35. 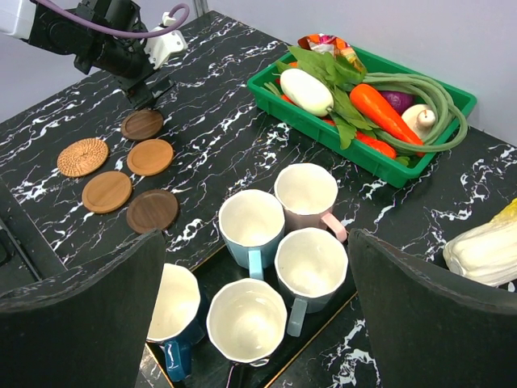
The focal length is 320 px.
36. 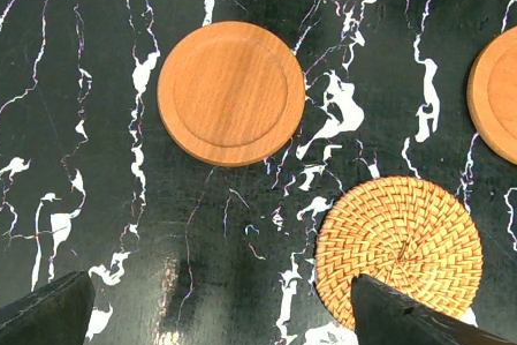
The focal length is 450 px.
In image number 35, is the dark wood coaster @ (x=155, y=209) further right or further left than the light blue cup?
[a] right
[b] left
b
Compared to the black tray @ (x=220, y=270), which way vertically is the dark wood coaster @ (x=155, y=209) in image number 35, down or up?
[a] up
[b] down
a
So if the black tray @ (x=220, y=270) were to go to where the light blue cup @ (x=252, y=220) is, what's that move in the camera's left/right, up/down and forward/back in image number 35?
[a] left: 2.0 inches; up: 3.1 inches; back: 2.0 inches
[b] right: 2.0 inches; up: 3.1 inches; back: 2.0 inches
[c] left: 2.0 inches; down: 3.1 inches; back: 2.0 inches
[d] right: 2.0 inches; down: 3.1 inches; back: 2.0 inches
b
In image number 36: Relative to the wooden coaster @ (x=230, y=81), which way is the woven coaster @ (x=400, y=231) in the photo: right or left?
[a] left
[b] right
b
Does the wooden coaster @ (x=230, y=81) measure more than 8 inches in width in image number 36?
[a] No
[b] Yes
a
